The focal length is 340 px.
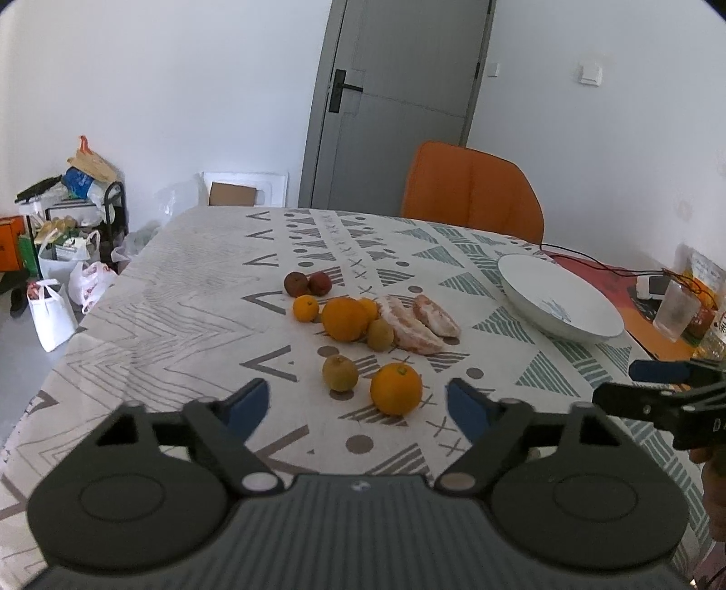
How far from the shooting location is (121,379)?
206 mm

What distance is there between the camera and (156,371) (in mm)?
223

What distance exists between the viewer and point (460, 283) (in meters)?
0.43

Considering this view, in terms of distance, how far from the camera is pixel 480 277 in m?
0.46

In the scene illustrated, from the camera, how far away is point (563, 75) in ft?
3.15

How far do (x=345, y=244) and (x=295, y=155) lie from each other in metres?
1.35

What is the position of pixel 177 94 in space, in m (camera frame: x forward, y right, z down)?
(1.264, -0.914, -1.045)

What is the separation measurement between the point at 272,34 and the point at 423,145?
1.14 meters

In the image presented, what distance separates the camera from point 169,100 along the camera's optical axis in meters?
1.27

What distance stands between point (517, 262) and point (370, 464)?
389 millimetres

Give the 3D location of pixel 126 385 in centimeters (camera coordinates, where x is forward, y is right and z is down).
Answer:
(20.3, -17.4, 6.0)

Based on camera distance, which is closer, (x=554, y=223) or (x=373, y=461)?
(x=373, y=461)

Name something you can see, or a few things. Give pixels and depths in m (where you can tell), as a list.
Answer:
- plastic cup (676,312)
- white bowl (536,304)
- kiwi (339,372): 0.243 m
- orange chair (472,191): 0.912 m

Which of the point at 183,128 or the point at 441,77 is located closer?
the point at 183,128

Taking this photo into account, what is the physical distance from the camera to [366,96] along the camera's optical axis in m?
1.50

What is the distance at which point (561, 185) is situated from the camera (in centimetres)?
109.8

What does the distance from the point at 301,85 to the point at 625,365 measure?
1.70 m

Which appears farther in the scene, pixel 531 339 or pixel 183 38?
pixel 183 38
